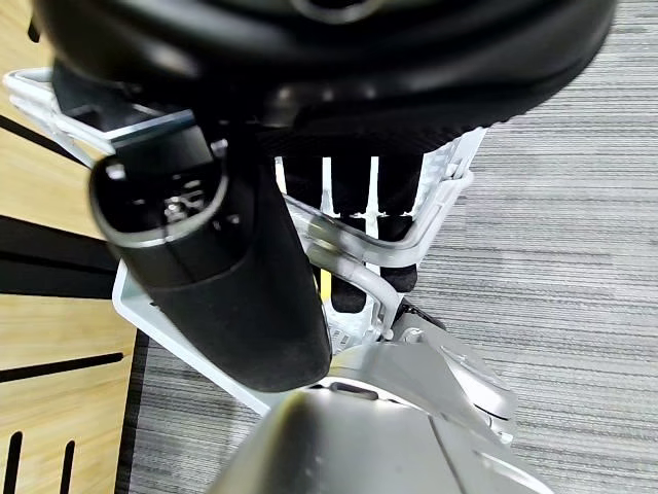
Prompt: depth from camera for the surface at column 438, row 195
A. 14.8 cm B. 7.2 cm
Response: A.

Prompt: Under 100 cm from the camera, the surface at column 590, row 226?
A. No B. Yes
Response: B.

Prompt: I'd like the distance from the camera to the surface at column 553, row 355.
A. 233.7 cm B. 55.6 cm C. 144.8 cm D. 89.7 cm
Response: B.

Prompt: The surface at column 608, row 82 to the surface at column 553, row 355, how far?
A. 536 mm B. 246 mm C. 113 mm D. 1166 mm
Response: A.

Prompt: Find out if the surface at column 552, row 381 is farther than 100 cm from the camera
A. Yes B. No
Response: B.

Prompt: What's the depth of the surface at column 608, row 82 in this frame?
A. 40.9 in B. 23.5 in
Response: B.

